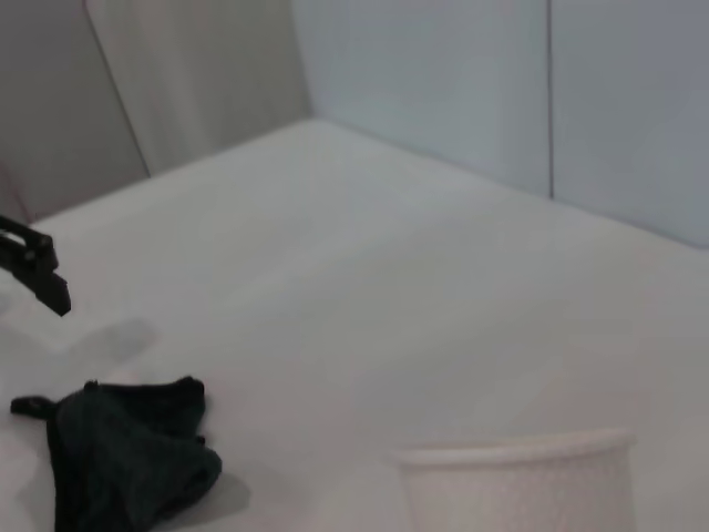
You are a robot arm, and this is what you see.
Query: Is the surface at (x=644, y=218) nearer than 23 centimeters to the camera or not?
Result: nope
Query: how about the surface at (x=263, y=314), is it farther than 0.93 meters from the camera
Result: nope
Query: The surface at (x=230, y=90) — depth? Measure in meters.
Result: About 1.305 meters from the camera.
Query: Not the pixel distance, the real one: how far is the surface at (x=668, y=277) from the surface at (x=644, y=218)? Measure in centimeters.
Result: About 6.0 centimeters, straight-line.
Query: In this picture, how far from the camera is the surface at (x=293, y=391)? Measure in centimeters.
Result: 40.0 centimeters from the camera.
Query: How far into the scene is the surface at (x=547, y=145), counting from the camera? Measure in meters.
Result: About 0.520 meters from the camera.
